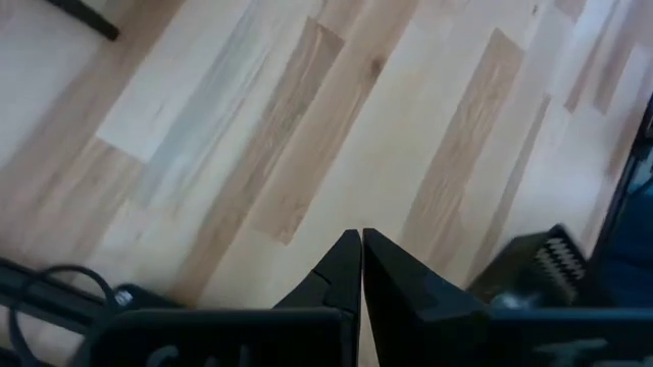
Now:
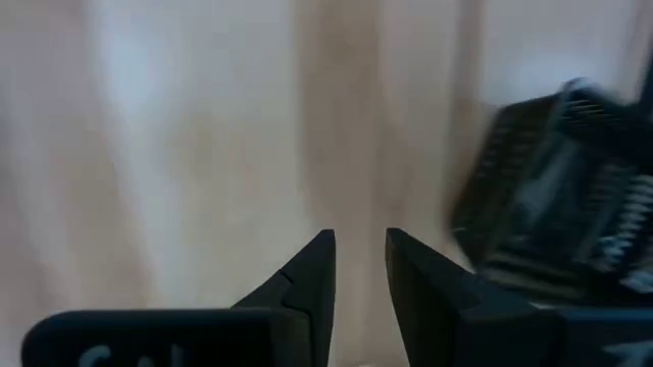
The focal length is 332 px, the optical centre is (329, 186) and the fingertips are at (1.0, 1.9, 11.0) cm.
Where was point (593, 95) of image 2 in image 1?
[566, 236]
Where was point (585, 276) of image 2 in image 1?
out of view
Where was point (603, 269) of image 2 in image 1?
out of view
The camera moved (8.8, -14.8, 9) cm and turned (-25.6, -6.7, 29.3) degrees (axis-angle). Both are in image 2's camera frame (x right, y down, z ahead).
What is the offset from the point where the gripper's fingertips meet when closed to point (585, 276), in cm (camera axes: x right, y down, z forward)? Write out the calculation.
Same point in image 1: out of view, so can't triangulate
Depth: about 26.1 cm
Right of the camera: about 20.4 cm
Down from the camera: about 7.2 cm
From the fingertips = (right, down, depth) - fingertips = (20.4, 7.2, 26.1) - (1.0, 1.9, 11.0) = (19.4, 5.3, 15.1) cm
Between the fingers? no
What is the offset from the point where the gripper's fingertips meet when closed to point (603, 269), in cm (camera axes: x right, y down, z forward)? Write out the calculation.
Same point in image 1: out of view, so can't triangulate
Depth: about 25.5 cm
Right of the camera: about 21.4 cm
Down from the camera: about 6.5 cm
From the fingertips = (right, down, depth) - fingertips = (21.4, 6.5, 25.5) - (1.0, 1.9, 11.0) = (20.4, 4.6, 14.5) cm
Between the fingers? no
